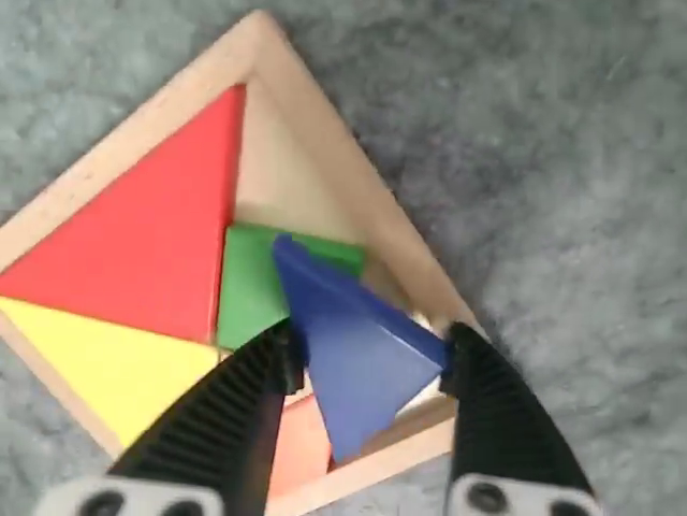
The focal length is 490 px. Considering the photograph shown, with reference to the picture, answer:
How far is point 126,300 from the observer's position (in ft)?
0.470

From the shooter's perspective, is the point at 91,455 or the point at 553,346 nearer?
the point at 553,346

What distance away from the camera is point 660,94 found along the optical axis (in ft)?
0.348

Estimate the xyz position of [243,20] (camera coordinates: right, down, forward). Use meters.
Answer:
(-0.022, -0.053, 0.113)

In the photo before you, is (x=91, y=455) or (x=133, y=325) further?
(x=91, y=455)

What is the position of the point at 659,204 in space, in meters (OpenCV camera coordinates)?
(0.075, -0.011, 0.113)

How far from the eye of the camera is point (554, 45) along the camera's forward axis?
108 mm

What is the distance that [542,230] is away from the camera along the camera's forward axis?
0.122m

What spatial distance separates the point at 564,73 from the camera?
10.9cm

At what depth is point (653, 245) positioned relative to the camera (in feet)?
0.382

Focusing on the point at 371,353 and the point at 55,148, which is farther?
the point at 55,148

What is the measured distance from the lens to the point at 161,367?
0.148 metres

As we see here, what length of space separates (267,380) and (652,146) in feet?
0.328

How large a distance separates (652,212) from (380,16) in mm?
78

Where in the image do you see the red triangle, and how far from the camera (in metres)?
(140,247), 0.137 metres

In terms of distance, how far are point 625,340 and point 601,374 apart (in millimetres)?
11

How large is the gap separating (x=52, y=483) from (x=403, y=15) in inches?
8.37

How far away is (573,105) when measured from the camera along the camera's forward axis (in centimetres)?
11.1

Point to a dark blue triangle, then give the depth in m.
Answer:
[360, 343], 0.115 m
